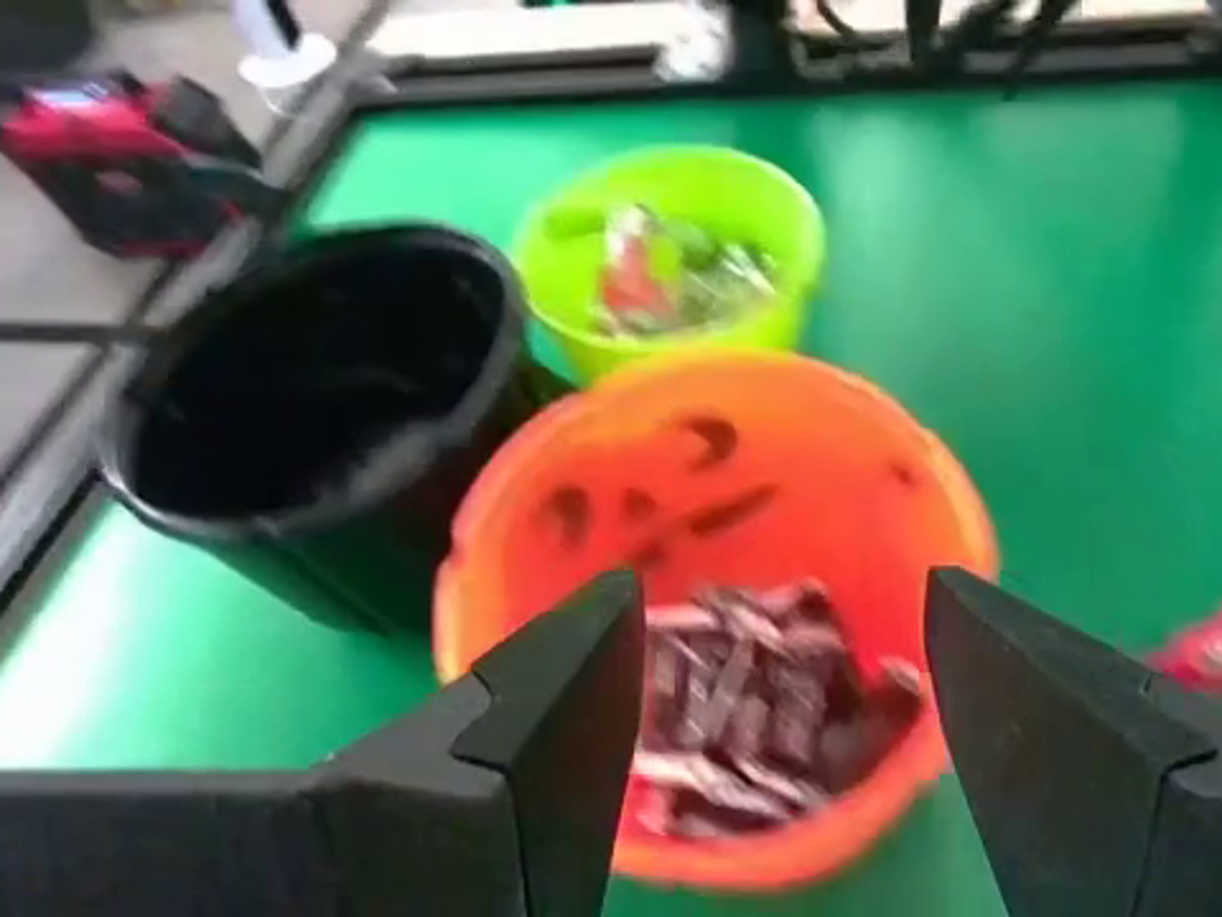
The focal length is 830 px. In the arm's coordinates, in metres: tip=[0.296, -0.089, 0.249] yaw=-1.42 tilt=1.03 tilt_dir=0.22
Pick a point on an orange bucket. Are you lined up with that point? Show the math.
Orange bucket: pixel (716, 635)
Where the gripper would land if lowered vertically: below the picture
Offset right in the picture ≈ -0.039 m
Offset up in the picture ≈ 0.115 m
Picture right, in the arm's axes = (cos(yaw), sin(yaw)) = (cos(-1.42), sin(-1.42)) = (0.150, -0.989)
Picture up, in the arm's axes = (-sin(yaw), cos(yaw)) = (0.989, 0.150)
Move = offset right × picture right + offset up × picture up = -0.039 × (0.150, -0.989) + 0.115 × (0.989, 0.150) = (0.108, 0.056) m
Target = tip + move = (0.296, -0.089) + (0.108, 0.056) = (0.404, -0.033) m
Distance to move = √(0.108² + 0.056²) = 0.122 m
Lined up (within 0.02 m)? 0.122 ≥ 0.02, so no
